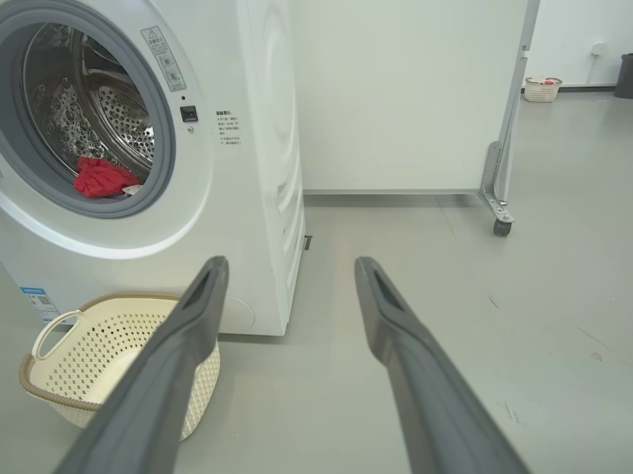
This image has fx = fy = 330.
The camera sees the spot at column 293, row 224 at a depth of 75.1 cm.
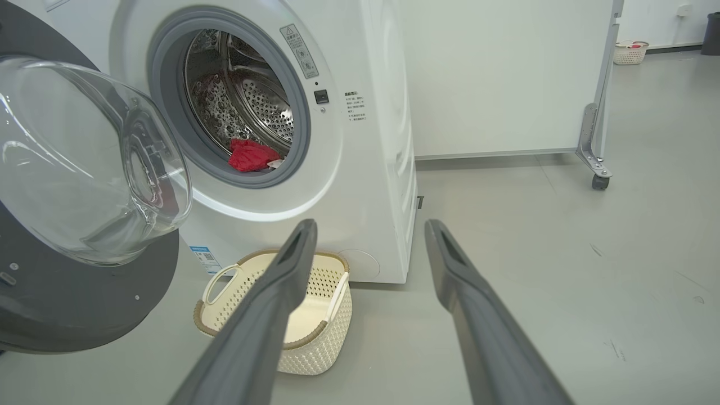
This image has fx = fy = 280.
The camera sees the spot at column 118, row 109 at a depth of 37.9 cm.
